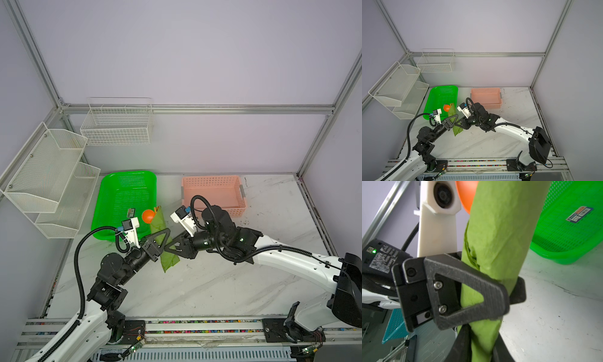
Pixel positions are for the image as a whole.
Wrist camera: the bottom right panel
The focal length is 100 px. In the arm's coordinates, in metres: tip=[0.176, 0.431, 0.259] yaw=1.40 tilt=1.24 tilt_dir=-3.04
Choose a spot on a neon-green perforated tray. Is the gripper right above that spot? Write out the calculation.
Neon-green perforated tray: at (577, 235)
Where the gripper would land: (476, 326)
Error right in the picture ~ 0.188 m
Error up in the picture ~ 0.226 m
Picture right, in the arm's axes = (cos(yaw), sin(yaw)) = (cos(1.40), sin(1.40)) = (0.170, 0.985)
Picture up, in the arm's axes = (-sin(yaw), cos(yaw)) = (-0.985, 0.170)
Move = error right * picture right + error up * picture up = 0.188 * (0.170, 0.985) + 0.226 * (-0.985, 0.170) = (-0.191, 0.224) m
Goal = tip + move = (0.176, 0.431) + (-0.191, 0.224) = (-0.015, 0.655) m
Length of the move = sqrt((-0.191)**2 + 0.224**2) = 0.294 m
Lined up (within 0.02 m)? 0.294 >= 0.02, so no
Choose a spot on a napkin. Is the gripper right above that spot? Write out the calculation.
Napkin: at (499, 235)
Where the gripper would land: (476, 326)
Error right in the picture ~ 0.056 m
Error up in the picture ~ 0.024 m
Picture right, in the arm's axes = (cos(yaw), sin(yaw)) = (cos(1.40), sin(1.40)) = (0.170, 0.985)
Picture up, in the arm's axes = (-sin(yaw), cos(yaw)) = (-0.985, 0.170)
Move = error right * picture right + error up * picture up = 0.056 * (0.170, 0.985) + 0.024 * (-0.985, 0.170) = (-0.014, 0.059) m
Goal = tip + move = (0.176, 0.431) + (-0.014, 0.059) = (0.162, 0.490) m
Length of the move = sqrt((-0.014)**2 + 0.059**2) = 0.061 m
Lined up (within 0.02 m)? 0.061 >= 0.02, so no
